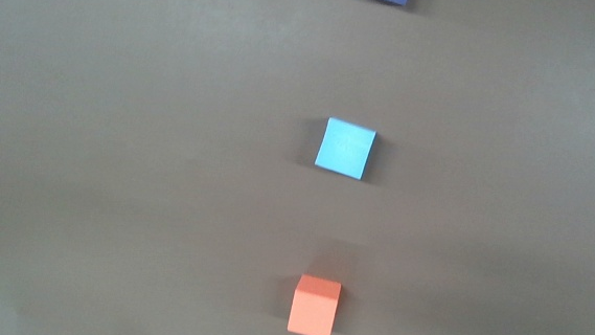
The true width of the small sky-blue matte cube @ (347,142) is 5.7cm.
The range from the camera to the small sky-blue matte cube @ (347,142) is 50.2cm.
